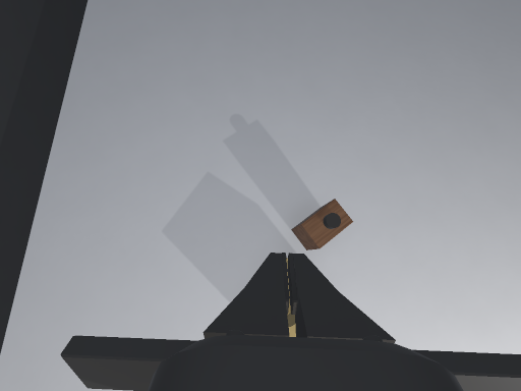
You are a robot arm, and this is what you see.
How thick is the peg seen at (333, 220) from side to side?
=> 21 mm.
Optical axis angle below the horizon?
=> 75 degrees.
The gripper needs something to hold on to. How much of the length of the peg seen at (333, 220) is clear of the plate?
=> 12 mm.
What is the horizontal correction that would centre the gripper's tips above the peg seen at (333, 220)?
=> 115 mm.
